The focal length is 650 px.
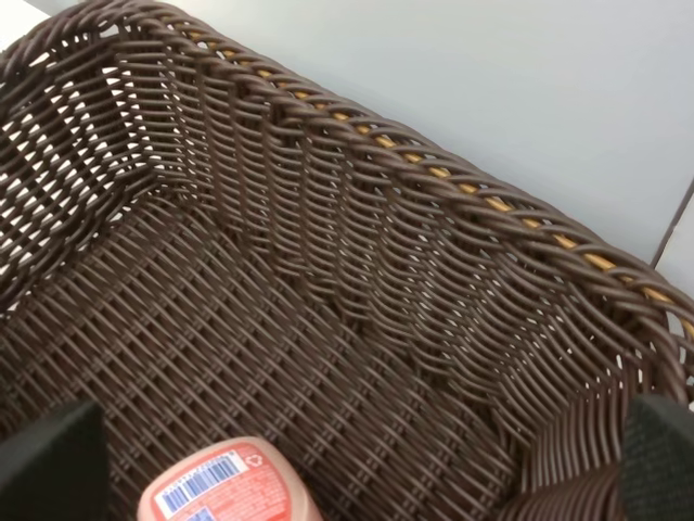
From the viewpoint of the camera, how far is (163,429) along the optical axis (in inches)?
13.04

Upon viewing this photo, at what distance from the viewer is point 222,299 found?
368 mm

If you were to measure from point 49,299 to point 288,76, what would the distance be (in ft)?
0.668

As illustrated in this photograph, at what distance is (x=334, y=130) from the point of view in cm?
26.3

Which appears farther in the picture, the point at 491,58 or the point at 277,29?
the point at 277,29

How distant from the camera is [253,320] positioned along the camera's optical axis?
1.179 ft

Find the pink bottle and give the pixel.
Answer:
(222, 490)

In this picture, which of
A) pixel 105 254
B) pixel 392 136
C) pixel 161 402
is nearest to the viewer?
pixel 392 136

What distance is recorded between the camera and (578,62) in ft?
0.908

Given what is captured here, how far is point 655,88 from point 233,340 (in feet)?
0.769

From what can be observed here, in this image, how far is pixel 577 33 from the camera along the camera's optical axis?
10.67 inches

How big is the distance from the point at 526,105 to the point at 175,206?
212 millimetres

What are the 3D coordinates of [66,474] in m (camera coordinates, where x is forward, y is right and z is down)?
(0.101, -0.043, 0.032)

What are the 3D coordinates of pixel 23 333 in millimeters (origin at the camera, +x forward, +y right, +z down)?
(368, -181, 38)

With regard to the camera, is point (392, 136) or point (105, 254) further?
point (105, 254)

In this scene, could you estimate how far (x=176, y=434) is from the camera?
0.329 meters

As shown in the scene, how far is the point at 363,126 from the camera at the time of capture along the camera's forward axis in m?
0.261

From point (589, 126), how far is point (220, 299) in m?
0.210
